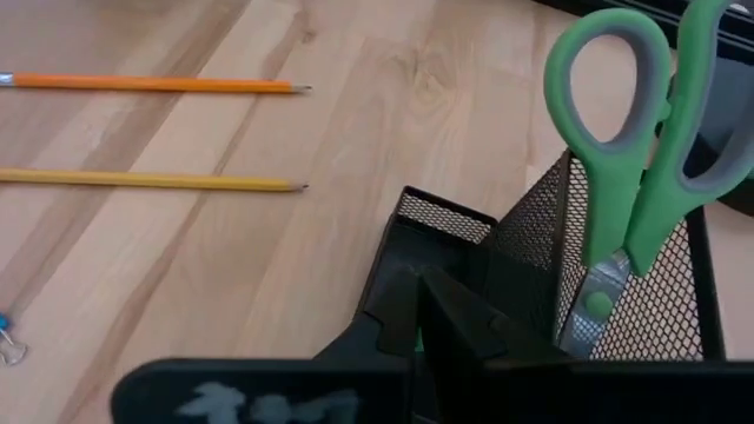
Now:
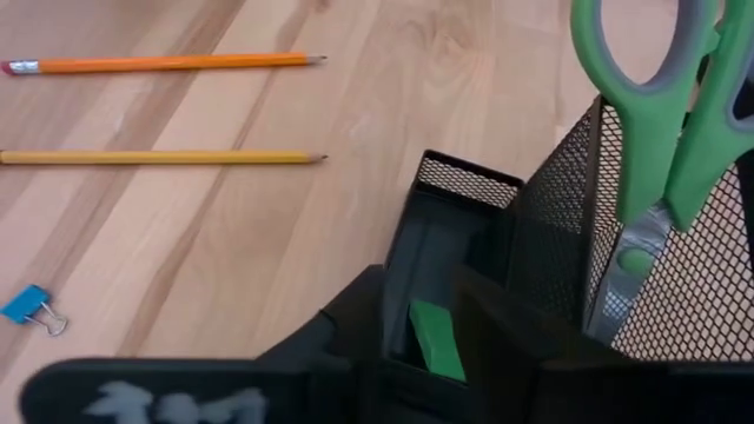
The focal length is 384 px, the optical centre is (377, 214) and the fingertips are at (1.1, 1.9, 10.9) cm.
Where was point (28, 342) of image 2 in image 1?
out of view
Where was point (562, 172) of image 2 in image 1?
[532, 214]
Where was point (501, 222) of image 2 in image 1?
[475, 256]
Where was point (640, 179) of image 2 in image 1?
[603, 228]
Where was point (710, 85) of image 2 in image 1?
[664, 147]
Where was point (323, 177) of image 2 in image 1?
[303, 205]
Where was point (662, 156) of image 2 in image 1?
[623, 208]
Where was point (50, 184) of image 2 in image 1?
[17, 202]
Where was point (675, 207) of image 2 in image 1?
[634, 255]
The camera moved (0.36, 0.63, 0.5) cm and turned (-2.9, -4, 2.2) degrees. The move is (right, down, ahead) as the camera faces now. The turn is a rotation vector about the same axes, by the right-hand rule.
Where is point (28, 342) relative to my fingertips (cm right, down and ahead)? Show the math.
Same point in image 1: out of view, so can't triangulate
Depth ≈ 16.7 cm
Right of the camera ≈ -15.4 cm
Down from the camera ≈ 5.6 cm
From the fingertips = (right, down, depth) - fingertips = (-15.4, 5.6, 16.7) - (1.1, 1.9, 10.9) = (-16.5, 3.7, 5.8) cm
Is that point where the fingertips would close? no
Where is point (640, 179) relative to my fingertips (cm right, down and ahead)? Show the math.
Same point in image 1: (603, 228)
Lens distortion: small
Without the rotation = (603, 228) rotated by (2.9, 4, -2.2) degrees = (641, 199)
Shift in y = 199 - 179 = 20 px
Pixels from centre = 199 - 214 = -15 px
Depth = (focal length · move down - pixels from centre · move ahead) / shift = (384 · 0.63 - (-15) · 0.5) / 20 = (241.92 - (-7.5)) / 20 = 249.42 / 20 = 12.5 cm
Right of the camera = (x - centre x) · depth / focal length = (640 - 377) · 12.5 / 384 = 8.6 cm
Down from the camera = (y - centre y) · depth / focal length = (179 - 214) · 12.5 / 384 = -1.1 cm
From the fingertips = (right, down, depth) - fingertips = (8.6, -1.1, 12.5) - (1.1, 1.9, 10.9) = (7.5, -3.0, 1.6) cm
Is that point where the fingertips would close? no
